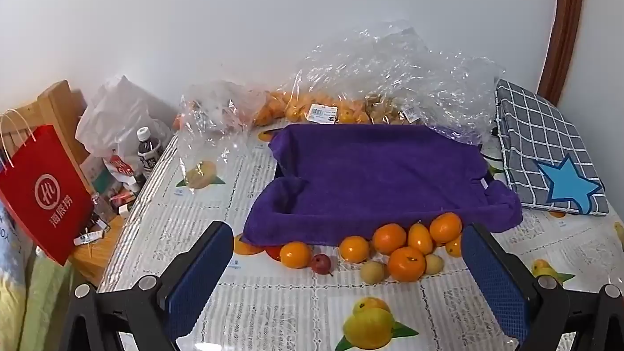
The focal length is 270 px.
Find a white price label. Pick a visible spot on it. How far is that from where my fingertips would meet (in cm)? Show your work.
Where the fingertips would meet: pixel (347, 216), depth ≈ 13.1 cm
White price label: pixel (324, 115), depth ≈ 53.5 cm
Forward = object depth − fingertip depth = 53.5 − 13.1 = 40.4 cm
Right of the fingertips ≈ -4.7 cm
Down from the fingertips ≈ -9.4 cm
Straight-line distance = √(forward² + right² + down²) = √(40.4² + (-4.7)² + (-9.4)²) = 41.7 cm
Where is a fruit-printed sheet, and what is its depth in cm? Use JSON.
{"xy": [267, 345], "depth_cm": 21.3}
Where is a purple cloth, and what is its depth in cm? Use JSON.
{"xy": [348, 179], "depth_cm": 42.0}
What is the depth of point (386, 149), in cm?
48.7
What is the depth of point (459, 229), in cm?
30.3
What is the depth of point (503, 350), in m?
0.20
